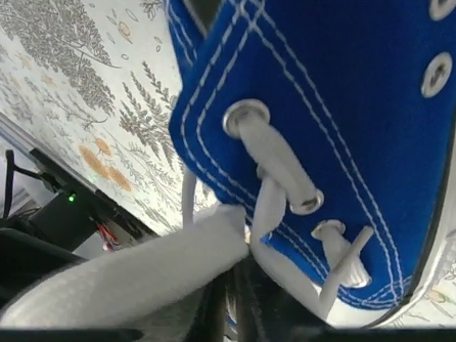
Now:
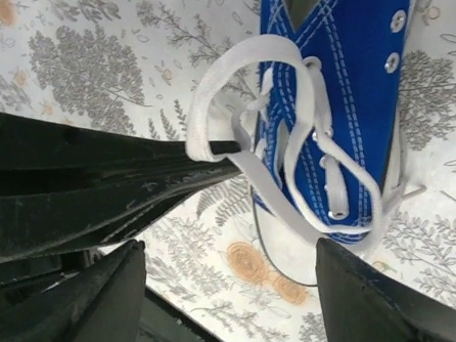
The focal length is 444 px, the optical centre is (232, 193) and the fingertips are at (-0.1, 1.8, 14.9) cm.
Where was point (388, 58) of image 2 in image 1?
[427, 69]
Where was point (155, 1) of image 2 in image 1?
out of view
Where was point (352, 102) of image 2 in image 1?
[350, 158]
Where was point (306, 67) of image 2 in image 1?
[238, 124]
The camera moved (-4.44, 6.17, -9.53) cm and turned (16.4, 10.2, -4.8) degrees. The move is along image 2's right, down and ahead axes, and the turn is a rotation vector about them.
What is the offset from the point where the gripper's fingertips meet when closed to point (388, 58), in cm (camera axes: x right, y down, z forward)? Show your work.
Same point in image 1: (427, 69)
Lens distortion: small
Corrected for the turn = (427, 69) rotated by (-16.4, -10.2, 4.8) degrees = (338, 215)
Shift in y = 215 - 58 = 157 px
Pixels from centre = 215 - 193 = 22 px
Depth = (focal length * move down - pixels from centre * move ahead) / shift = (444 * 6.17 - 22 * (-9.53)) / 157 = (2739.48 - (-209.66)) / 157 = 2949.14 / 157 = 18.8 cm
Right of the camera = (x - centre x) * depth / focal length = (388 - 232) * 18.8 / 444 = 6.6 cm
Down from the camera = (y - centre y) * depth / focal length = (58 - 193) * 18.8 / 444 = -5.7 cm
Offset = (right, down, depth) - fingertips = (6.6, -5.7, 18.8) - (-0.1, 1.8, 14.9) = (6.7, -7.5, 3.9) cm
Between the fingers? no
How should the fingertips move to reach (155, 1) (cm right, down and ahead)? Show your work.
Same point in image 1: out of view, so can't triangulate
Depth ≈ 30.2 cm
Right of the camera = (x - centre x) * depth / focal length = (155 - 232) * 30.2 / 444 = -5.2 cm
Down from the camera = (y - centre y) * depth / focal length = (1 - 193) * 30.2 / 444 = -13.1 cm
Offset = (right, down, depth) - fingertips = (-5.2, -13.1, 30.2) - (-0.1, 1.8, 14.9) = (-5.1, -14.9, 15.3) cm
Between the fingers? no
